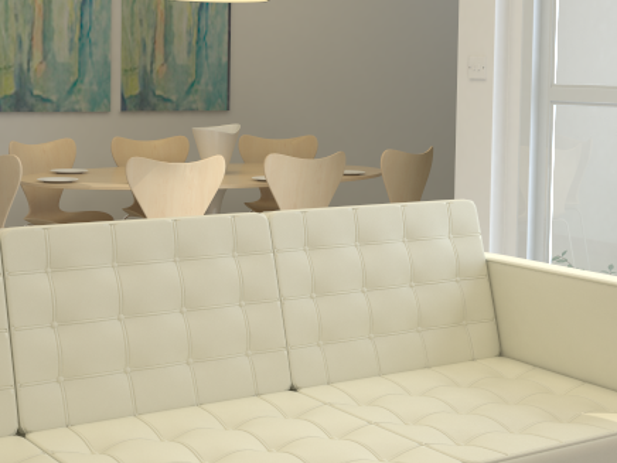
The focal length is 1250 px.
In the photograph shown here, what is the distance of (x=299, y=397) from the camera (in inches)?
134

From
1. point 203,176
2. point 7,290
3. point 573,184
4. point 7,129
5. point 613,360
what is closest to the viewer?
point 7,290

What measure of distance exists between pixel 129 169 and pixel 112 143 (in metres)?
1.61

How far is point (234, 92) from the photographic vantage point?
8.67 m

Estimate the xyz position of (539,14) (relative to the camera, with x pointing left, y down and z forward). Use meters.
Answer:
(-1.07, -1.00, 5.74)

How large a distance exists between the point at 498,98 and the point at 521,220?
581 millimetres

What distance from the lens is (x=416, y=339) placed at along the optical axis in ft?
12.3

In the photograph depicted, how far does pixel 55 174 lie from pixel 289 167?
1391 mm

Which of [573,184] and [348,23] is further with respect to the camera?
[348,23]

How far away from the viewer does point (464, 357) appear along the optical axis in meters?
3.83

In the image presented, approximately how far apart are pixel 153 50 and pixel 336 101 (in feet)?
5.11

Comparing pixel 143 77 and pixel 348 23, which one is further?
pixel 348 23

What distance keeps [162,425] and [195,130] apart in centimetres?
400

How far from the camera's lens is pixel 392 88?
31.0 ft

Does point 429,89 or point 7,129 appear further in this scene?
point 429,89

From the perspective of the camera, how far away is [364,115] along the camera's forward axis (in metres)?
9.33

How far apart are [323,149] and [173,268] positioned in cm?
589

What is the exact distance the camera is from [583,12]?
18.2 ft

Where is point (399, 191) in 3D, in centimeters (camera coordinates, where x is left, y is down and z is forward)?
(-50, -22, 689)

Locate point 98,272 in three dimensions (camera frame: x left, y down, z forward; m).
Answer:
(0.53, 0.10, 3.21)

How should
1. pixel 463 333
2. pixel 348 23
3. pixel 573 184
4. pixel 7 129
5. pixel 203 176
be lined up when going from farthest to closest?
pixel 348 23, pixel 7 129, pixel 203 176, pixel 573 184, pixel 463 333

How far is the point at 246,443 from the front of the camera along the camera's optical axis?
3017mm

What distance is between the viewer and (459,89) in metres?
6.03
